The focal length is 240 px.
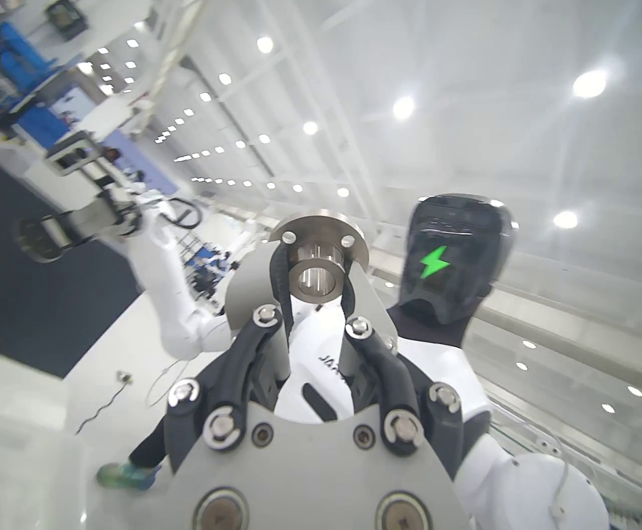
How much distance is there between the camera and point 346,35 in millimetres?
3824

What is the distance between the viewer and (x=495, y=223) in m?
0.33

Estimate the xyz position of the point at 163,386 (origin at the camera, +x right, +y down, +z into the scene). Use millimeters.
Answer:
(-1302, 1024, 2016)

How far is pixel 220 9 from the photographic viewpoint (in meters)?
4.50

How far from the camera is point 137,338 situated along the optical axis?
2351mm

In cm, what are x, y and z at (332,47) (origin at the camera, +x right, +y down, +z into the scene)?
(34.3, -393.7, 407.0)

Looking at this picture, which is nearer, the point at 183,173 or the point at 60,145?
the point at 60,145

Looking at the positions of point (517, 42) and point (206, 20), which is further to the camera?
point (206, 20)

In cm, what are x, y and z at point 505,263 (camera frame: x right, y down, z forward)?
(30.8, -0.8, 37.1)

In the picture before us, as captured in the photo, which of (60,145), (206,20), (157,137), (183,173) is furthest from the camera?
(183,173)

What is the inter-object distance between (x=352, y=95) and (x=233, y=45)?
10.039ft

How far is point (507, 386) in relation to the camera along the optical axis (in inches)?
227.47

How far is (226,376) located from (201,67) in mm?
8311

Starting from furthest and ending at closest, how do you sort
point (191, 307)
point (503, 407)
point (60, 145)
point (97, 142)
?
1. point (503, 407)
2. point (191, 307)
3. point (97, 142)
4. point (60, 145)

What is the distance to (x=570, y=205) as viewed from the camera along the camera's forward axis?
3.74 meters

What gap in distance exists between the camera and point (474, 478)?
254 millimetres

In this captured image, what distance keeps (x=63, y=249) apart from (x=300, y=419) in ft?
1.25

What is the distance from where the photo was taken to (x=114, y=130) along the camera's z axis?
6.12m

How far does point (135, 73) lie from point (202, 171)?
11.363 feet

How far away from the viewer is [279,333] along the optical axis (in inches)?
3.48

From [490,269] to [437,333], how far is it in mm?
128

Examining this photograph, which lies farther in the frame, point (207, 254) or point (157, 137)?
point (157, 137)

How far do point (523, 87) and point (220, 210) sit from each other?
27.397 feet
